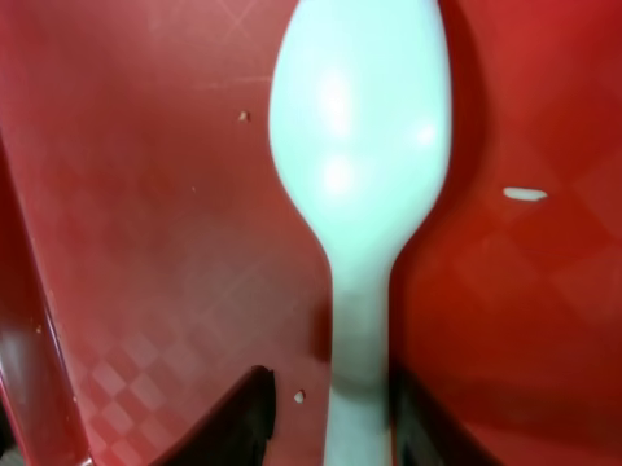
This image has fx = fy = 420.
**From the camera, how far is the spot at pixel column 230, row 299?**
around 109 mm

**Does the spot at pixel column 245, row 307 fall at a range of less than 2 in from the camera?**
no

